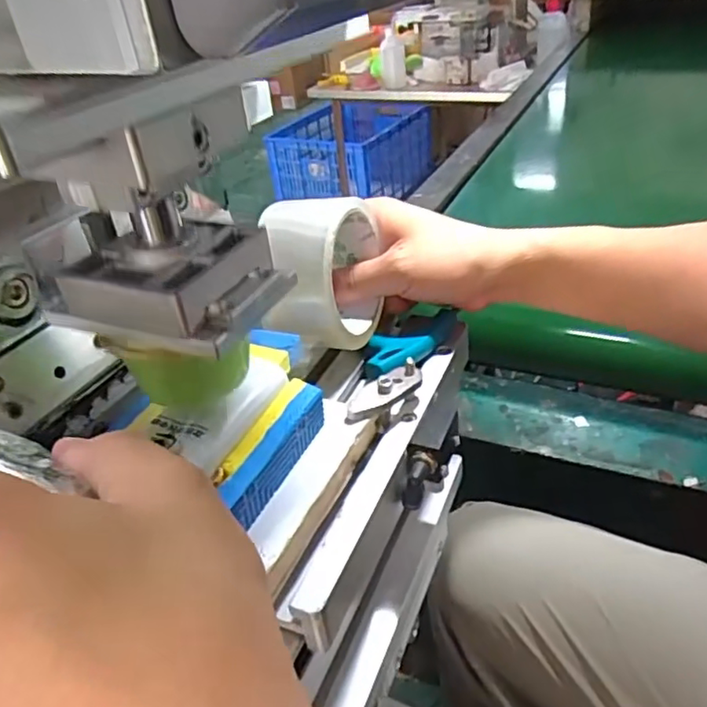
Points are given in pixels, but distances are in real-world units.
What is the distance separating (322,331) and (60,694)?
25.5cm

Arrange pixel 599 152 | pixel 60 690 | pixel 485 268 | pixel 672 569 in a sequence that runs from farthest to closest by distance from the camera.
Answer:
pixel 599 152 → pixel 672 569 → pixel 485 268 → pixel 60 690

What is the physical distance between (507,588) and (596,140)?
1585mm

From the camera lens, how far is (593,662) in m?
0.42

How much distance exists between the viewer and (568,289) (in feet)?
1.32

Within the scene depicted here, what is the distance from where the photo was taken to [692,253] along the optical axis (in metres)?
0.38

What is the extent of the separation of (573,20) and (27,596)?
201.3cm

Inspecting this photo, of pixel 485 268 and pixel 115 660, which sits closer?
pixel 115 660

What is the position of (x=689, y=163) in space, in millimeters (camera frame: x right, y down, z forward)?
(970, -548, 1729)

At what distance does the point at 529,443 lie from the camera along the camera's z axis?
0.65 m

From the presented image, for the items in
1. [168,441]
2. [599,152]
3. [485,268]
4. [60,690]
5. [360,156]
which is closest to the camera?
[60,690]

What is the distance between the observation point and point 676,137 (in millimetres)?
1714

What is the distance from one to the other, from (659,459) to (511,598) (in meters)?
0.26

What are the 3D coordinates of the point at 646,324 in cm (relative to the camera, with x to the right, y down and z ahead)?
(20.0, -2.0, 41.2)

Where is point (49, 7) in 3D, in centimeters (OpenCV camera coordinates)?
(-7.2, -8.2, 14.3)

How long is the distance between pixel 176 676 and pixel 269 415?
171 millimetres

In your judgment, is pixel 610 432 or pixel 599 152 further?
pixel 599 152

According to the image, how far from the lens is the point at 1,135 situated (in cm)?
15.1

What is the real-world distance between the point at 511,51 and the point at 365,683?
6.015 ft

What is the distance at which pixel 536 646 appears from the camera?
443 millimetres

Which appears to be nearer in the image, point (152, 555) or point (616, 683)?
point (152, 555)

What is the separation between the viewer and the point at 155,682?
139mm

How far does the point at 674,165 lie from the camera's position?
1.74 meters
